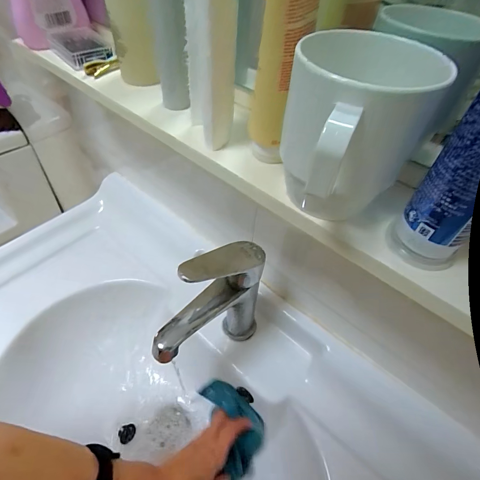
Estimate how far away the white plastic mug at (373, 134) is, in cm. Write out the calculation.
Edge pixels: (344, 29), (344, 219)
Real size ≈ 11.9 cm
Size in pixels = 219 − 29 = 190 px
Focal length ≈ 310 px
Depth = focal length × real size / size in pixels = 310 × 11.9 / 190 = 19.4 cm
